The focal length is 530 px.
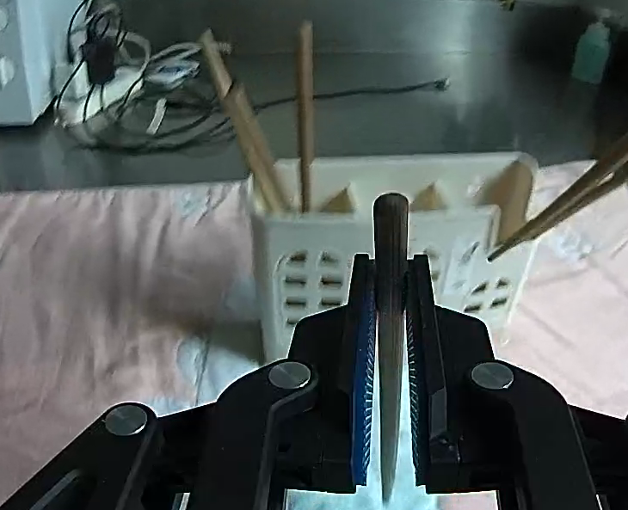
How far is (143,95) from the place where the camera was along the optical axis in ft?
2.596

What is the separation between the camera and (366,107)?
79.5cm

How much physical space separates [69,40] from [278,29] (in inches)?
17.23

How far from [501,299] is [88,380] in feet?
1.014

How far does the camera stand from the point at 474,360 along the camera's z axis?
9.0cm

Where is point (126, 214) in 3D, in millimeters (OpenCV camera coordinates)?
(-195, -34, 526)

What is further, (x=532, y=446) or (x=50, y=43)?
(x=50, y=43)

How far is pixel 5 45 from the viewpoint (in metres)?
0.602

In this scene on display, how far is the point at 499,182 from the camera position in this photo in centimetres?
36.3

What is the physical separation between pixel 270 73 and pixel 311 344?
0.868 m

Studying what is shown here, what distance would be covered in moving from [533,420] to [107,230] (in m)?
0.496

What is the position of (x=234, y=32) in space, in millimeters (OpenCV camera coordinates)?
(-166, -426, 967)

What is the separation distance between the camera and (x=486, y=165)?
1.176 feet

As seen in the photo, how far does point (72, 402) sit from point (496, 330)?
320mm

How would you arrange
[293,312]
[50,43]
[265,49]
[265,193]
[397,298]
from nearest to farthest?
[397,298] < [265,193] < [293,312] < [50,43] < [265,49]

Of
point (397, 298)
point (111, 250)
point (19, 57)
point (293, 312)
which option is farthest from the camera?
point (19, 57)

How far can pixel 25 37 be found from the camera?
0.609 m

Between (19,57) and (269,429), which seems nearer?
(269,429)

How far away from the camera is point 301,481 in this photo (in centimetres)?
7.7

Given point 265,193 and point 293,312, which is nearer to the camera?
point 265,193

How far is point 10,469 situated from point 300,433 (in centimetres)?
32.3

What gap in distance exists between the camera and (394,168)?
35.1 cm

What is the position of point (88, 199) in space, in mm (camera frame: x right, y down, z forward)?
(-248, -50, 544)
